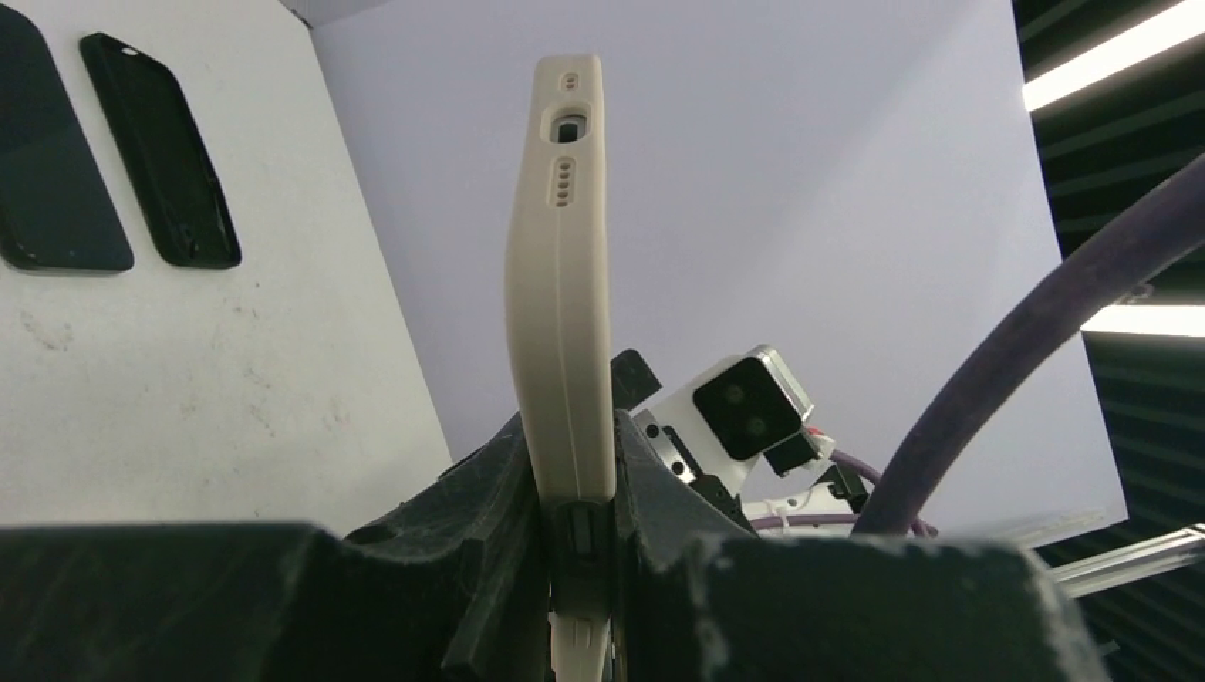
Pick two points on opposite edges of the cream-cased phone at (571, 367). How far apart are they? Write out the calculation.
Physical size ≈ 1.2 cm
Endpoints: (512, 369), (609, 366)
Apparent size = √((609 - 512)² + (369 - 366)²) = 97 px
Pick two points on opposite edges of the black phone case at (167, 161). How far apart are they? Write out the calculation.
Physical size ≈ 15.5 cm
Endpoints: (121, 41), (207, 267)
Apparent size = √((207 - 121)² + (267 - 41)²) = 242 px
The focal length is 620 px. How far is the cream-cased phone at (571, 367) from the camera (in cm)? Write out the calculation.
Depth = focal length · physical size / apparent size = 620 · 1.2 / 97 = 7.7 cm
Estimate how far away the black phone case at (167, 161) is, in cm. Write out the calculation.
Depth = focal length · physical size / apparent size = 620 · 15.5 / 242 = 39.7 cm
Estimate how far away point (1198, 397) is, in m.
2.208
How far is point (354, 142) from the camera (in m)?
0.838
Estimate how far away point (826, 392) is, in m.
0.861
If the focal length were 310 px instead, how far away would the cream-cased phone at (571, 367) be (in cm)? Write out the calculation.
Depth = focal length · physical size / apparent size = 310 · 1.2 / 97 = 3.8 cm
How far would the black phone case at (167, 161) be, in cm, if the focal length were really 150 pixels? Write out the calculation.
Depth = focal length · physical size / apparent size = 150 · 15.5 / 242 = 9.6 cm
